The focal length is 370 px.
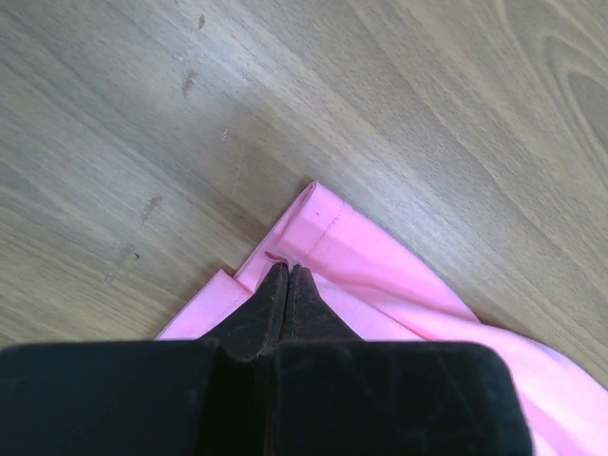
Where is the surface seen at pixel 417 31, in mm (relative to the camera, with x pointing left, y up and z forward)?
(-52, 95, 174)

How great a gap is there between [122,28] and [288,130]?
81 millimetres

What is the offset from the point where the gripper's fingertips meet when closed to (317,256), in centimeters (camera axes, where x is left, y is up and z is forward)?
(-1.2, 0.4, 4.3)

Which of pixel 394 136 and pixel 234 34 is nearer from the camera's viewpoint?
pixel 234 34

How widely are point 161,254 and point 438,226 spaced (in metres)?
0.147

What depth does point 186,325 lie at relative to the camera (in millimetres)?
192

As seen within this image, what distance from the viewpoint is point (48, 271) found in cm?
17.6

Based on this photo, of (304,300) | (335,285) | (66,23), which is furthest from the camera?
(335,285)

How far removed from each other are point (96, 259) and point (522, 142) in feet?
0.749

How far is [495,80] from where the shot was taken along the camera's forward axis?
0.187 meters

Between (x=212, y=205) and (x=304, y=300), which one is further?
(x=212, y=205)

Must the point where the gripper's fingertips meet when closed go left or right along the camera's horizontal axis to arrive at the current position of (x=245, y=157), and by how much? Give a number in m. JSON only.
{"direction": "left", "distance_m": 0.023}

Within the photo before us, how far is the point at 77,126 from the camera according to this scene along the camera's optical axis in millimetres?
161

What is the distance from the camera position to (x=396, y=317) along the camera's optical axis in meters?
0.207

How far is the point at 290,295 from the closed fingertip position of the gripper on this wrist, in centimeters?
4.1

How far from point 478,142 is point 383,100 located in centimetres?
5.8

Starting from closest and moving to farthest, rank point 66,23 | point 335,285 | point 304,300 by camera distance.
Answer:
point 304,300, point 66,23, point 335,285

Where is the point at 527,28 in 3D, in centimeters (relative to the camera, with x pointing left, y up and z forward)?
(-11.0, 10.2, 18.2)

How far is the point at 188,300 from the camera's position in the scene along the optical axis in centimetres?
19.3

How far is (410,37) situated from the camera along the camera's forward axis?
17.4 cm

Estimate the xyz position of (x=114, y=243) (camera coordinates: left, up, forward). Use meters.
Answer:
(0.093, -0.005, 0.178)

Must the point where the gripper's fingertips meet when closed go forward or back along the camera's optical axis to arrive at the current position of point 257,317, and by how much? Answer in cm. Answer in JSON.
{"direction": "back", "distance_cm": 5.8}

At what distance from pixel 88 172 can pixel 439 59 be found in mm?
173

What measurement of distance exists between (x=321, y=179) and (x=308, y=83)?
0.045m

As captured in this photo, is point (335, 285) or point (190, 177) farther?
point (335, 285)

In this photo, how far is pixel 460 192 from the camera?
20.1cm

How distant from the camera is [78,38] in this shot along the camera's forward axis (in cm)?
15.2
